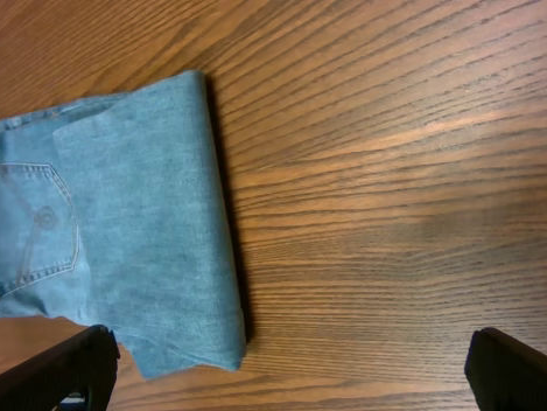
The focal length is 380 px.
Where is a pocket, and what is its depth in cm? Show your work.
Location: (19, 214)
Edge pixels: (9, 164), (32, 282)
Span in pixels = sqrt((32 - 9)**2 + (282 - 164)**2) = 120 px
True span ~ 12.8 cm
Distance = focal length * true span / span in pixels = 380 * 12.8 / 120 = 40.5 cm
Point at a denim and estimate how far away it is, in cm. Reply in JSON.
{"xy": [76, 232], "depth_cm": 36.5}
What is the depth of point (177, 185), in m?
0.280
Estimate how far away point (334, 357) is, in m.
0.278
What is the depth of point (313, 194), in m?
0.261
